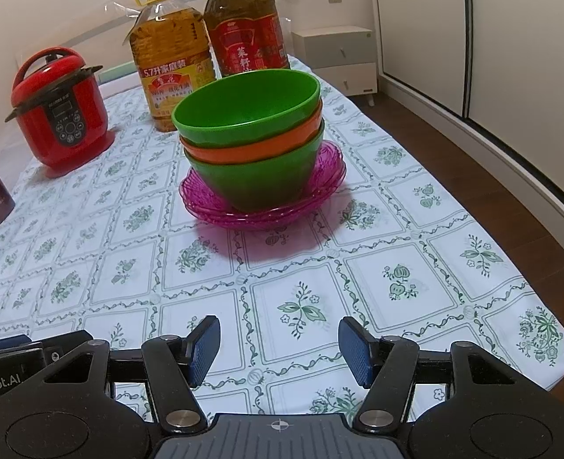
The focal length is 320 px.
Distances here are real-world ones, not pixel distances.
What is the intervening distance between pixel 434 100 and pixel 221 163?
1.648 metres

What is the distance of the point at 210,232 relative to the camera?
1.189ft

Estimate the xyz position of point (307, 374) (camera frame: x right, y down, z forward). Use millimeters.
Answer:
(18, 101, 216)

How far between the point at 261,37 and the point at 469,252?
56.9 cm

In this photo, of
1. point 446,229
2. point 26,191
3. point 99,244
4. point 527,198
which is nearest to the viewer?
point 446,229

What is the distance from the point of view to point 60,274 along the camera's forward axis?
1.155ft

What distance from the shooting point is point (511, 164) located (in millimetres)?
1046

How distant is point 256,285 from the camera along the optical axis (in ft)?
0.962

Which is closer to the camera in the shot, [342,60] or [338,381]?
[338,381]

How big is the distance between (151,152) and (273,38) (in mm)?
345

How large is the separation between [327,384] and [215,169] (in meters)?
0.202

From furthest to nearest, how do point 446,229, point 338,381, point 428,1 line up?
point 428,1
point 446,229
point 338,381

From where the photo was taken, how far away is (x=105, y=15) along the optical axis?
143.2 centimetres

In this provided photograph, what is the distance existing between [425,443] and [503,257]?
276 mm

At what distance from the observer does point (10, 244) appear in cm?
44.4

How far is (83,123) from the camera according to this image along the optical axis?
600 millimetres

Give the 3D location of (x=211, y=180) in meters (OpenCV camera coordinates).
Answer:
(-0.067, -0.048, 0.309)

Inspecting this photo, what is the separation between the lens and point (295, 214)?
0.998 ft

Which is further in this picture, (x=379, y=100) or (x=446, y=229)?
(x=379, y=100)

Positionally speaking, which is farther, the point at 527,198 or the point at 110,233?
the point at 527,198

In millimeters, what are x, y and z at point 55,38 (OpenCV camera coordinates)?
(-1377, -1189, 1403)

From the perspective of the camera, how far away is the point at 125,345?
258mm

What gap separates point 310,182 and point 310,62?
61.09 inches
